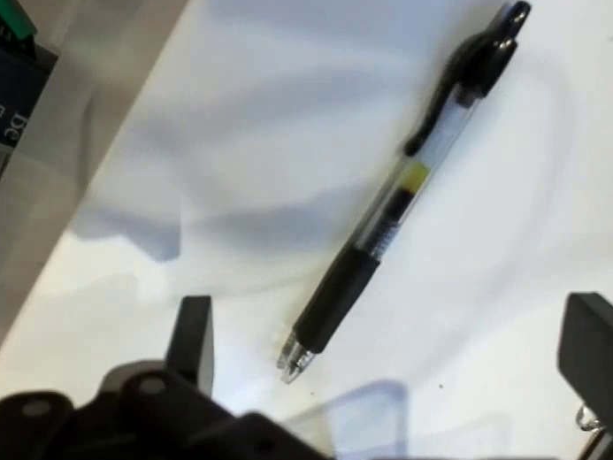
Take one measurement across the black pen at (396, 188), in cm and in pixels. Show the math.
Physical size ~ 14.2 cm
Edge pixels: (281, 369), (516, 1)
Size in the image = sqrt((516 - 281)**2 + (369 - 1)**2) = 437 px
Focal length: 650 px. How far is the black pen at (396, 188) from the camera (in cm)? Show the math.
Depth = focal length * physical size / size in the image = 650 * 14.2 / 437 = 21.1 cm
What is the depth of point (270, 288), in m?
0.21
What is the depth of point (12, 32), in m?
0.36
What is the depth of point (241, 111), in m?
0.18
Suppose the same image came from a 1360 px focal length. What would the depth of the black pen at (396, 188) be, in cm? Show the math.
Depth = focal length * physical size / size in the image = 1360 * 14.2 / 437 = 44.2 cm
